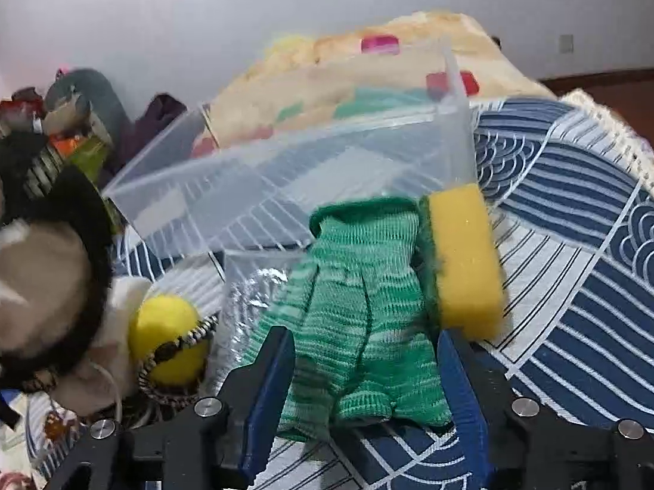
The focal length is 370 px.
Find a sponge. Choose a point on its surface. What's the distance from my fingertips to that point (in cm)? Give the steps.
Where the fingertips would meet: at (366, 351), depth ≈ 12.9 cm
Sponge: at (464, 293), depth ≈ 13.5 cm
Ahead = object depth − fingertip depth = 13.5 − 12.9 = 0.6 cm
Right of the fingertips ≈ 3.7 cm
Down from the fingertips ≈ -2.0 cm
Straight-line distance = √(ahead² + right² + down²) = √(0.6² + 3.7² + (-2.0)²) = 4.2 cm
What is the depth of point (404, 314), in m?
0.14
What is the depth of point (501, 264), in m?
0.18
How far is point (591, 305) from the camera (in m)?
0.14
